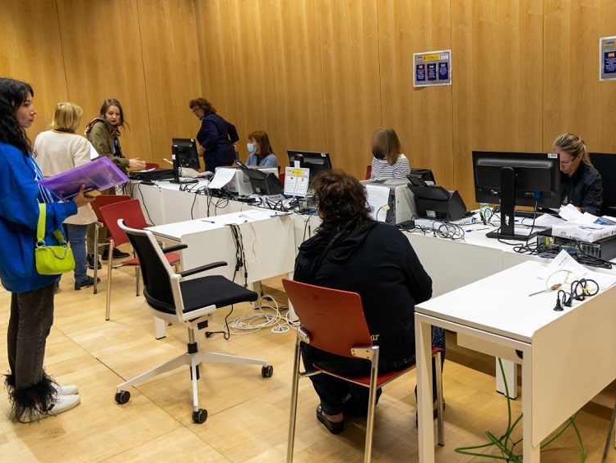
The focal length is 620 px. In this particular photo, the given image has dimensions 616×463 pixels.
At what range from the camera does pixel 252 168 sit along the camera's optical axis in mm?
4890

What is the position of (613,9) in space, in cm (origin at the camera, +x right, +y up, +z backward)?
(223, 161, -453)

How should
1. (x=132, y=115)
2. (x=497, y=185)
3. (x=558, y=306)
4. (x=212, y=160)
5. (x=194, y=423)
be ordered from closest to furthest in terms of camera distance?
(x=558, y=306), (x=194, y=423), (x=497, y=185), (x=212, y=160), (x=132, y=115)

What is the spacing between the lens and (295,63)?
7.39 meters

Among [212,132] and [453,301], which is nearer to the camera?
[453,301]

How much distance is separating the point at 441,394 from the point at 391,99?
4.36 metres

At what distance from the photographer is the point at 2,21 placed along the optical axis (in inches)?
292

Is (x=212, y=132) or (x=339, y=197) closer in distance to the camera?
(x=339, y=197)

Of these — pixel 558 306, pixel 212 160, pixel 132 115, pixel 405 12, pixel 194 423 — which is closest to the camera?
pixel 558 306

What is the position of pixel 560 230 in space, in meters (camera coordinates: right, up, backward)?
(1.13, 0.01, -2.79)

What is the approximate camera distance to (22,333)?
2779 mm

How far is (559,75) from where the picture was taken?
4.94 m

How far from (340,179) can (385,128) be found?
9.27 feet

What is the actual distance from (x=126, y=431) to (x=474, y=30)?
14.5ft

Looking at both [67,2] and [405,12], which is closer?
[405,12]

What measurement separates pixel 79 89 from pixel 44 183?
589cm

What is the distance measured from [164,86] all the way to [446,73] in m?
4.50

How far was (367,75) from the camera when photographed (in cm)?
655

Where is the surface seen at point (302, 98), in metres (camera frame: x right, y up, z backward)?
(-0.07, 1.60, -7.44)

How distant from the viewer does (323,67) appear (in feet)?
23.1

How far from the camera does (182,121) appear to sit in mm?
8988

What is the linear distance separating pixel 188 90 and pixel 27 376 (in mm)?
6704

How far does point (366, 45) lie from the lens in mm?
6476
